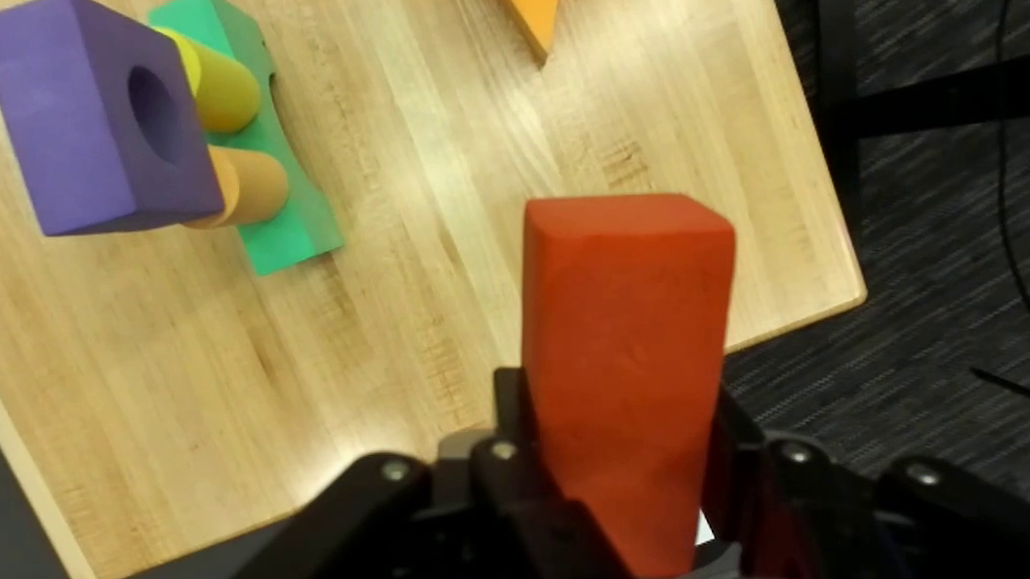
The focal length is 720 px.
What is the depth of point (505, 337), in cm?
48.3
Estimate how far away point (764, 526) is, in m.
0.121
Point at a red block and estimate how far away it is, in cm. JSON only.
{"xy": [628, 357], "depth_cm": 13.6}
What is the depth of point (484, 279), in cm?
47.6
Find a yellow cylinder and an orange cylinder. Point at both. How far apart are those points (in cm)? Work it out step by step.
Yellow cylinder: at (222, 88), depth ≈ 33.9 cm
Orange cylinder: at (247, 186), depth ≈ 33.2 cm
Gap across the image ≈ 5.0 cm
Depth gap = 33.9 - 33.2 = 0.7 cm
Straight-line distance = √(gap across the image² + depth gap²) = √(5.0² + 0.7²) = 5.0 cm
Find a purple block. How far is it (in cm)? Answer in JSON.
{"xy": [62, 121], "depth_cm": 24.3}
